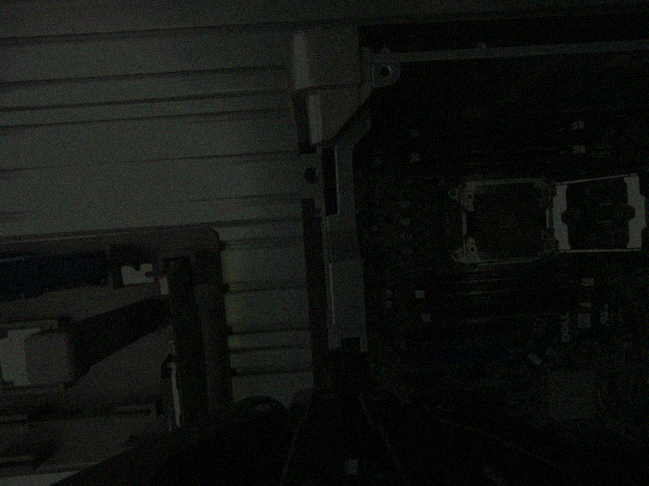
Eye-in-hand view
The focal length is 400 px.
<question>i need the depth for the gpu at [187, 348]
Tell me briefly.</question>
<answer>Estimated at 31.1 cm.</answer>
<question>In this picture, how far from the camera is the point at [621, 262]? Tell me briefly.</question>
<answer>Looks like 35.8 cm.</answer>
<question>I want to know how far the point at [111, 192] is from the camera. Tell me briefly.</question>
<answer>36.9 cm.</answer>
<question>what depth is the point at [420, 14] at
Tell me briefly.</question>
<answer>Looks like 36.0 cm.</answer>
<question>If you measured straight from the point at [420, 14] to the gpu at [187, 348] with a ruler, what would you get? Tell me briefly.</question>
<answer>Roughly 35.4 cm in a straight line.</answer>
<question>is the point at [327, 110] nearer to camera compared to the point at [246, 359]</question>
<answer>yes</answer>
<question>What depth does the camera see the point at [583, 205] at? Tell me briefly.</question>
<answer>35.6 cm, roughly.</answer>
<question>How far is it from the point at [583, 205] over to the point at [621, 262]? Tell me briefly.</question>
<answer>They're about 6.3 cm apart.</answer>
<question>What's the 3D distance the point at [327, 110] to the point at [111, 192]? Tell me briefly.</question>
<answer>26.0 cm or so.</answer>
